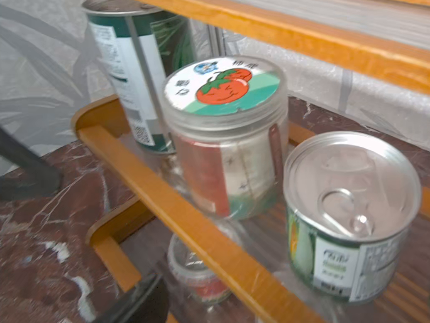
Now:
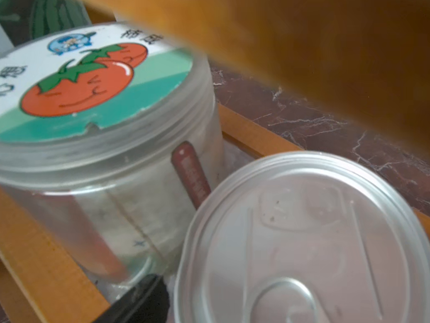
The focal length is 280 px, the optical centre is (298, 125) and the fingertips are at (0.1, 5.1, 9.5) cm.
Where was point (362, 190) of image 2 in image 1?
[378, 153]
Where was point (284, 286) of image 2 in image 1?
[337, 193]
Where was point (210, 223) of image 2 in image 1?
[294, 163]
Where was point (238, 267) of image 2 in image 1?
[311, 183]
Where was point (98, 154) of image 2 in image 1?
[240, 123]
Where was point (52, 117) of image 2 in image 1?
[216, 104]
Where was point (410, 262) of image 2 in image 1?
[406, 185]
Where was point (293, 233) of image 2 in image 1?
[340, 172]
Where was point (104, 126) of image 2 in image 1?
[243, 109]
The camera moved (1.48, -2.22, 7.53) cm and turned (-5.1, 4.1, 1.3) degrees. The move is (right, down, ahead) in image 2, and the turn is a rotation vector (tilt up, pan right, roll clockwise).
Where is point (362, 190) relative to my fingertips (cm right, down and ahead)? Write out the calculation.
In image 1: (378, 153)
Lens distortion: small
Without the rotation = (378, 153) rotated by (5.1, -4.1, -1.3) degrees = (357, 126)
Shift in y = 126 − 190 = -64 px
Pixels from centre = 126 − 125 = 1 px
Depth = (focal length × move down − pixels from centre × move ahead) / shift = (280 × (-2.22) − 1 × 7.53) / (-64) = (-621.6 − 7.53) / (-64) = -629.13 / (-64) = 9.8 cm
Right of the camera ≈ 2.2 cm
Down from the camera ≈ 2.1 cm
Offset = (right, down, depth) − fingertips = (2.2, 2.1, 9.8) − (0.1, 5.1, 9.5) = (2.1, -3.0, 0.3) cm
Between the fingers? no
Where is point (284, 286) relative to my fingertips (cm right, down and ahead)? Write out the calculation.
In image 1: (337, 193)
Lens distortion: small
Without the rotation = (337, 193) rotated by (5.1, -4.1, -1.3) degrees = (317, 166)
Shift in y = 166 − 286 = -120 px
Pixels from centre = 166 − 125 = 41 px
Depth = (focal length × move down − pixels from centre × move ahead) / shift = (280 × (-2.22) − 41 × 7.53) / (-120) = (-621.6 − 308.73) / (-120) = -930.33 / (-120) = 7.8 cm
Right of the camera ≈ -0.4 cm
Down from the camera ≈ 4.1 cm
Offset = (right, down, depth) − fingertips = (-0.4, 4.1, 7.8) − (0.1, 5.1, 9.5) = (-0.5, -1.0, -1.7) cm
Between the fingers? maybe
